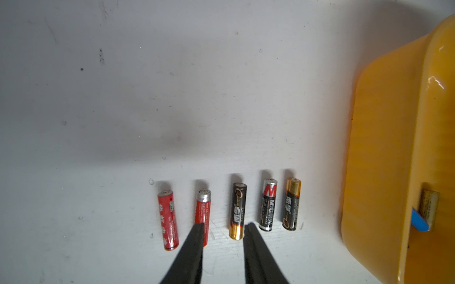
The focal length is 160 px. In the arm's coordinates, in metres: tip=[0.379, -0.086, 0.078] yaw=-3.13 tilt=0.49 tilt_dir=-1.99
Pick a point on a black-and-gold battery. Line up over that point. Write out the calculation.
Black-and-gold battery: pixel (238, 211)
Spot straight below the gripper: (212, 194)
Error right in the picture ≈ 0.024 m
Error up in the picture ≈ -0.015 m
Picture right, in the arm's axes = (cos(yaw), sin(yaw)) = (cos(-3.13), sin(-3.13)) = (-1.000, -0.012)
Picture up, in the arm's axes = (-sin(yaw), cos(yaw)) = (0.012, -1.000)
Move = error right × picture right + error up × picture up = 0.024 × (-1.000, -0.012) + (-0.015) × (0.012, -1.000) = (-0.024, 0.015) m
Goal = tip + move = (0.379, -0.086) + (-0.024, 0.015) = (0.355, -0.071) m
Length of the move = √((-0.024)² + 0.015²) = 0.028 m
Lined up to begin with (within 0.02 m)? 0.028 ≥ 0.02, so no
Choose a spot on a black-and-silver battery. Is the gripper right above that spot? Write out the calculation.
Black-and-silver battery: pixel (268, 206)
Spot straight below the gripper: (212, 194)
Error right in the picture ≈ 0.054 m
Error up in the picture ≈ -0.014 m
Picture right, in the arm's axes = (cos(yaw), sin(yaw)) = (cos(-3.13), sin(-3.13)) = (-1.000, -0.012)
Picture up, in the arm's axes = (-sin(yaw), cos(yaw)) = (0.012, -1.000)
Move = error right × picture right + error up × picture up = 0.054 × (-1.000, -0.012) + (-0.014) × (0.012, -1.000) = (-0.054, 0.013) m
Goal = tip + move = (0.379, -0.086) + (-0.054, 0.013) = (0.325, -0.073) m
Length of the move = √((-0.054)² + 0.013²) = 0.056 m
Lined up (within 0.02 m)? 0.056 ≥ 0.02, so no
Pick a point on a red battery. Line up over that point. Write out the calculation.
Red battery: pixel (202, 213)
Spot straight below the gripper: (212, 194)
Error right in the picture ≈ -0.010 m
Error up in the picture ≈ -0.015 m
Picture right, in the arm's axes = (cos(yaw), sin(yaw)) = (cos(-3.13), sin(-3.13)) = (-1.000, -0.012)
Picture up, in the arm's axes = (-sin(yaw), cos(yaw)) = (0.012, -1.000)
Move = error right × picture right + error up × picture up = -0.010 × (-1.000, -0.012) + (-0.015) × (0.012, -1.000) = (0.010, 0.015) m
Goal = tip + move = (0.379, -0.086) + (0.010, 0.015) = (0.389, -0.071) m
Length of the move = √(0.010² + 0.015²) = 0.018 m
Lined up to begin with (within 0.02 m)? 0.018 < 0.02, so yes
